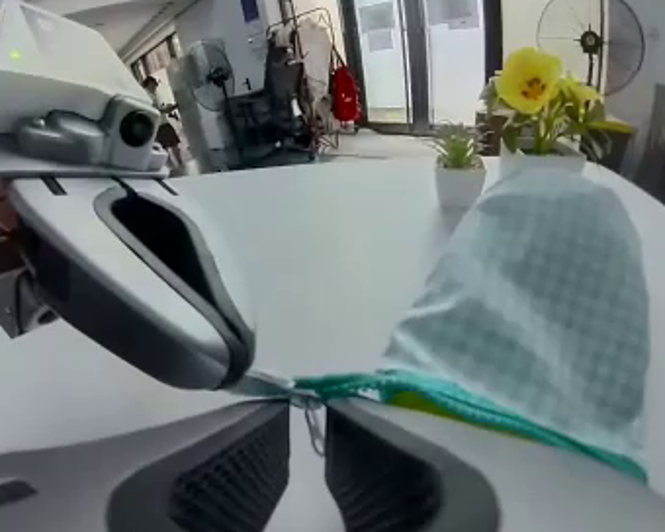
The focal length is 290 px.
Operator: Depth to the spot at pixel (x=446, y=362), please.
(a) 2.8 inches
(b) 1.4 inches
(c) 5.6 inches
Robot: (c) 5.6 inches
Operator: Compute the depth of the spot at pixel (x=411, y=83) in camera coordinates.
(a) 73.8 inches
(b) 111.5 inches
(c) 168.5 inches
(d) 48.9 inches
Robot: (b) 111.5 inches
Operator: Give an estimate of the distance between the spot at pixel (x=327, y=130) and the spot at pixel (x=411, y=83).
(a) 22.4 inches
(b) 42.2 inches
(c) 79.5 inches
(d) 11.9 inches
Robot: (b) 42.2 inches
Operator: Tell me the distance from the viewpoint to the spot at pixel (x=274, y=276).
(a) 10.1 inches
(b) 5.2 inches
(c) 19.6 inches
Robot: (a) 10.1 inches
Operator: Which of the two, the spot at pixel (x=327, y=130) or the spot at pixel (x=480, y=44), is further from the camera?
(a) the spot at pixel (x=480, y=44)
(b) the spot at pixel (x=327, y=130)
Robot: (b) the spot at pixel (x=327, y=130)
